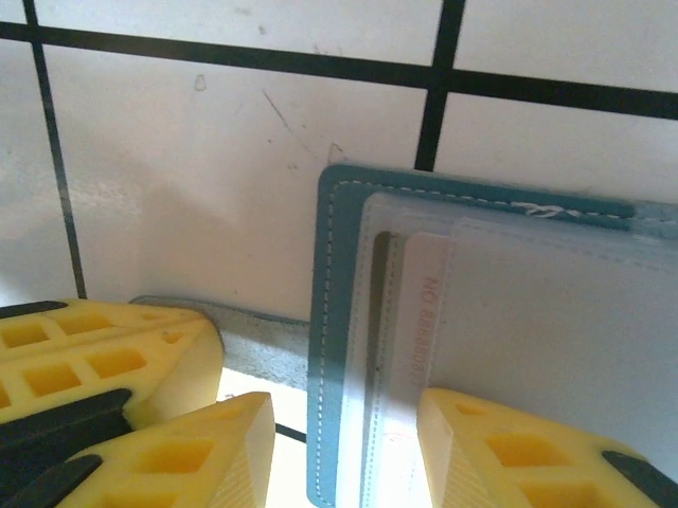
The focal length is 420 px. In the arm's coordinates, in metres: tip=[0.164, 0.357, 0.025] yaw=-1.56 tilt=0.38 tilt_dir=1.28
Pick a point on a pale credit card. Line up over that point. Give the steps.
Pale credit card: pixel (424, 318)
Where the gripper would land: (357, 395)
Gap right in the image ≈ 0.015 m
Gap up in the image ≈ 0.025 m
Image right, in the arm's axes = (cos(yaw), sin(yaw)) = (cos(-1.56), sin(-1.56)) = (0.011, -1.000)
Image up, in the arm's axes = (-sin(yaw), cos(yaw)) = (1.000, 0.011)
Move = gap right × image right + gap up × image up = 0.015 × (0.011, -1.000) + 0.025 × (1.000, 0.011) = (0.025, -0.015) m
New position = tip + move = (0.164, 0.357) + (0.025, -0.015) = (0.189, 0.342) m
Length of the move = √(0.025² + (-0.015)²) = 0.029 m
Lined up to begin with (within 0.02 m)? 0.029 ≥ 0.02, so no
